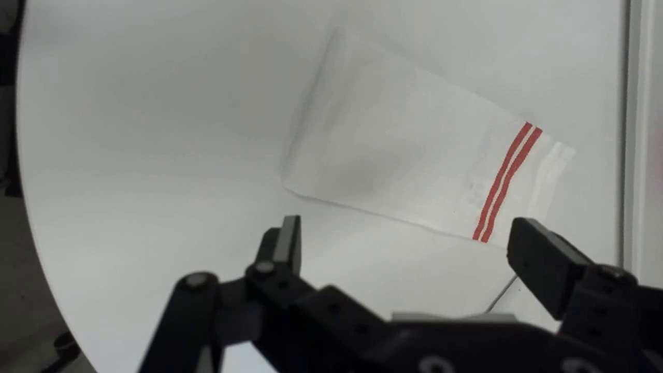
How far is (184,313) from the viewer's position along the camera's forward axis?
3.73 inches

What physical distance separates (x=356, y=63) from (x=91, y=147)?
8.64 inches

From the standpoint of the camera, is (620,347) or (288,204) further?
(288,204)

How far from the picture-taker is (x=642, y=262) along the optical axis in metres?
0.485

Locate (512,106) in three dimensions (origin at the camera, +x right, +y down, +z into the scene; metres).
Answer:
(0.187, -0.085, 0.397)

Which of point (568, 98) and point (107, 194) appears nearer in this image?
point (107, 194)

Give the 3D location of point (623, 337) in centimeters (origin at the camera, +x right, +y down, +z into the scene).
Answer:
(6.5, 3.3, 8.5)

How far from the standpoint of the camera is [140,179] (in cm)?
29.8

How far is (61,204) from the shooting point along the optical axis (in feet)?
0.932

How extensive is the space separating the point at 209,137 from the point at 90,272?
0.472 ft

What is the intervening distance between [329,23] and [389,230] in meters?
0.205

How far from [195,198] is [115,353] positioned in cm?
15.6

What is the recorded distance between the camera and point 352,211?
37.0 cm

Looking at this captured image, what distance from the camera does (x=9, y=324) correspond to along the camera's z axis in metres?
0.976

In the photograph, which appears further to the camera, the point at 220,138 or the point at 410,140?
the point at 410,140

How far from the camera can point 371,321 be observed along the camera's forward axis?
0.288ft

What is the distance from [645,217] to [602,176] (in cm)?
7.1

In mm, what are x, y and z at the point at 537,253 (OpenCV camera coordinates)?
(75, 24, 140)

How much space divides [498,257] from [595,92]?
0.716 feet

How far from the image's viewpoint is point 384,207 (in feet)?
1.235

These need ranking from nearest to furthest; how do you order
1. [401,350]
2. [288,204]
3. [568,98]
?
[401,350] → [288,204] → [568,98]

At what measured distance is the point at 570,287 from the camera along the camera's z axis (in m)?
0.124

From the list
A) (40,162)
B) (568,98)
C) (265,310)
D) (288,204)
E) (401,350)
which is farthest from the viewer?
(568,98)
